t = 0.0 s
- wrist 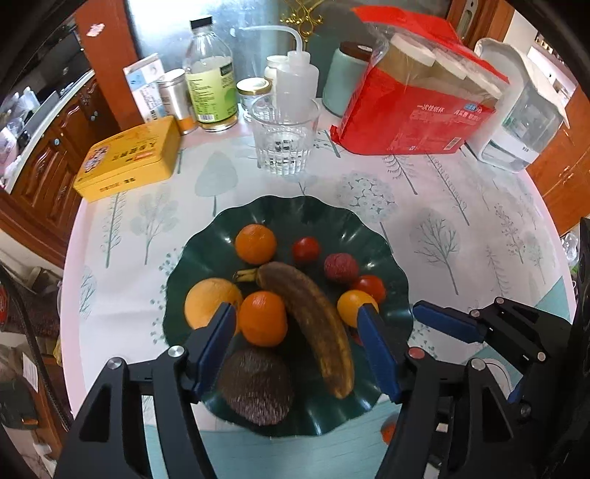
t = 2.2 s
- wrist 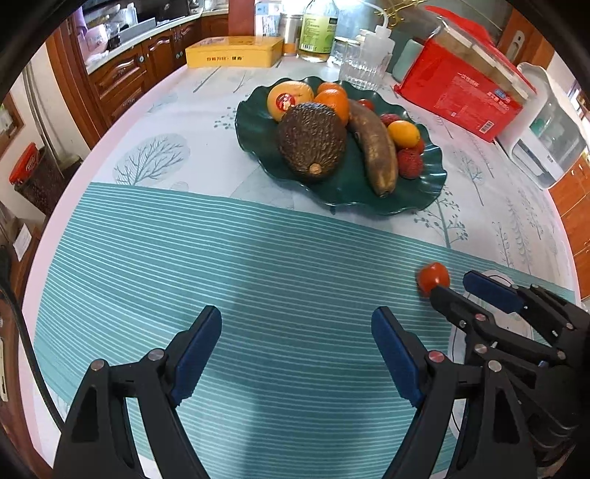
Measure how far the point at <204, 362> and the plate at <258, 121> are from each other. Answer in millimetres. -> Approximately 224 millimetres.
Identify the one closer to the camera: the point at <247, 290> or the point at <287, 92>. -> Closer: the point at <247, 290>
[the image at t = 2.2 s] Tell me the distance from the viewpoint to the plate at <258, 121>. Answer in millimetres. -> Its depth is about 212 millimetres.
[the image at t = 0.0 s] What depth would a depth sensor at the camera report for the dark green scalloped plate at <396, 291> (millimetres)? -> 213 millimetres from the camera.
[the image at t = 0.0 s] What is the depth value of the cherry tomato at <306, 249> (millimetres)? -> Somewhere near 218 millimetres.
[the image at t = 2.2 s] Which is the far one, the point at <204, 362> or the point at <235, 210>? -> The point at <235, 210> is more distant.
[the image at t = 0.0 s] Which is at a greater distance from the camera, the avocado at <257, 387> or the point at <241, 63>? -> Probably the point at <241, 63>.
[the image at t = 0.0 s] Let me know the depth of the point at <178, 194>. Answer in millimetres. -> The depth is 270 millimetres.
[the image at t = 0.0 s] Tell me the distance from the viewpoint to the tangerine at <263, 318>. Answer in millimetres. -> The tangerine at <263, 318> sits about 167 millimetres away.
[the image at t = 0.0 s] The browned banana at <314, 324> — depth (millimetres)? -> The camera is 180 millimetres from the browned banana at <314, 324>.
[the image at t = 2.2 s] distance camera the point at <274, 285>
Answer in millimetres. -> I'd say 159 millimetres.
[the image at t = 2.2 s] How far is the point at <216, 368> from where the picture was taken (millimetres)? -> 130 millimetres or so.
